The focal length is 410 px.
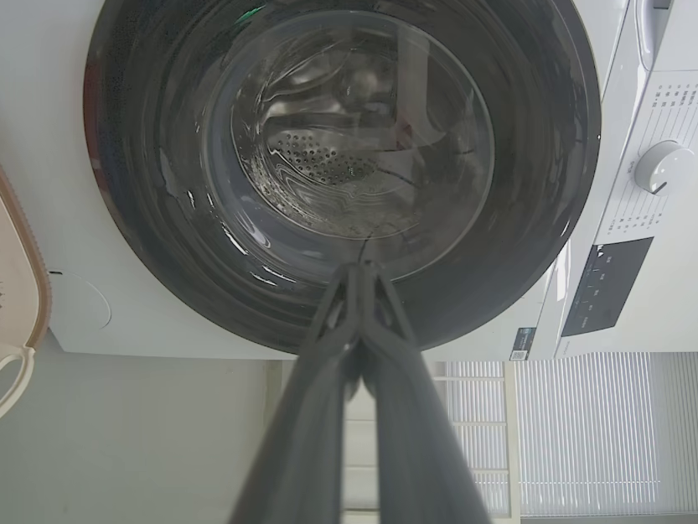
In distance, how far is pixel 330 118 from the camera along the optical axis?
1.494 feet

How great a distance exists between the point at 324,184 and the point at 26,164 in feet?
1.087

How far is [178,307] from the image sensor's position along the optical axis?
1.888 feet

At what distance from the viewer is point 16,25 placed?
37.9 cm

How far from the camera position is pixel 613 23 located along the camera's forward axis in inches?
13.23

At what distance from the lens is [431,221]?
18.87 inches

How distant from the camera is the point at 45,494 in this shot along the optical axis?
0.657 metres

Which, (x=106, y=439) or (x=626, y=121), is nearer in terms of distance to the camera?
(x=626, y=121)

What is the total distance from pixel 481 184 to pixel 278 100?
23.8 centimetres

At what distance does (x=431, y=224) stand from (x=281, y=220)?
0.631ft

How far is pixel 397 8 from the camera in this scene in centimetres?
34.4

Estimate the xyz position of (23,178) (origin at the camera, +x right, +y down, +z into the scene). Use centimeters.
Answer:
(-37.0, -9.5, 47.5)

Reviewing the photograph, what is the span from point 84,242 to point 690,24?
693 millimetres

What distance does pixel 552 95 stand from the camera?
345 mm

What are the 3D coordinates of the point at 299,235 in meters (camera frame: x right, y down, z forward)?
(-0.066, -0.036, 0.548)

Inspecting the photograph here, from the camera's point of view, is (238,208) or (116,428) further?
(116,428)

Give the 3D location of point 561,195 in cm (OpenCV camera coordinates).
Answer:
(20.7, -6.5, 38.5)

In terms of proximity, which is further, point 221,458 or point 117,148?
point 221,458

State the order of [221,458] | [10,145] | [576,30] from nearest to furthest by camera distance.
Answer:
1. [576,30]
2. [10,145]
3. [221,458]

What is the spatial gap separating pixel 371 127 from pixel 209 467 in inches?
45.55

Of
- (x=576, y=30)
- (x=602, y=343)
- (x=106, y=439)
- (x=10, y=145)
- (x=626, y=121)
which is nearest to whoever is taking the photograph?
(x=576, y=30)

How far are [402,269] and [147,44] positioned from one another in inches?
13.56

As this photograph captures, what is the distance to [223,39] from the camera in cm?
36.0
